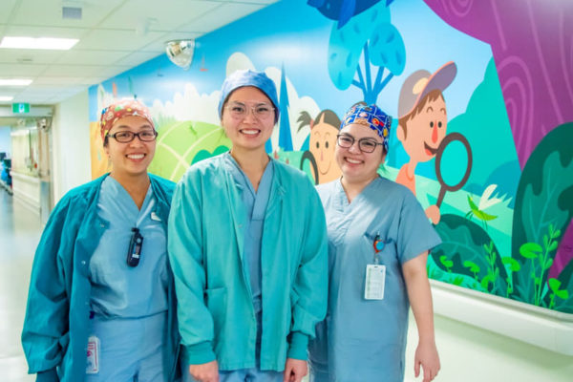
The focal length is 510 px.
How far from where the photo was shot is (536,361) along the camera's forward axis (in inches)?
85.2

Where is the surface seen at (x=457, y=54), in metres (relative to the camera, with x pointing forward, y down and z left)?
(2.47, -0.66, -0.84)

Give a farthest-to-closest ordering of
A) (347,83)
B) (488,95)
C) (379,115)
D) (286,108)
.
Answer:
1. (286,108)
2. (347,83)
3. (488,95)
4. (379,115)

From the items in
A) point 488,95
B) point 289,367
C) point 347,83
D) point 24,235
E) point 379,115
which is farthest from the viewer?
point 24,235

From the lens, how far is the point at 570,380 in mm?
2033

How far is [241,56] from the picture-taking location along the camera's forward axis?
4520 millimetres

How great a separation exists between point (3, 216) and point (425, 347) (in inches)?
513

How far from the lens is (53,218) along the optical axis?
1689mm

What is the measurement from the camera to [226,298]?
60.4 inches

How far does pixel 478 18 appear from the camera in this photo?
235cm

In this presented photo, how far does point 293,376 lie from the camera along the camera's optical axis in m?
1.62

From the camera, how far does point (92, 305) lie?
1666 mm

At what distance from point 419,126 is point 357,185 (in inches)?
36.8

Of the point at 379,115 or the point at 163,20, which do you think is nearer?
the point at 379,115

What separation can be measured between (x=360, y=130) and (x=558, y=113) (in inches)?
32.9

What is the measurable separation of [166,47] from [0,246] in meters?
4.67

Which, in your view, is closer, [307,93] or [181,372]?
[181,372]

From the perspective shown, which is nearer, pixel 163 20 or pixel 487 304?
pixel 487 304

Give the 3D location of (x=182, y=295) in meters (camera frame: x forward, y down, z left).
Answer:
(1.51, 0.31, 0.31)

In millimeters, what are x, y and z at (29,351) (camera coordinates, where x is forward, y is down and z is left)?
(1616, 512, 819)

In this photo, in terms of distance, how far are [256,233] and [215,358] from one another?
39 centimetres

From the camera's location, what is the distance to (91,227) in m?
1.65

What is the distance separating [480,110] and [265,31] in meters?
2.27
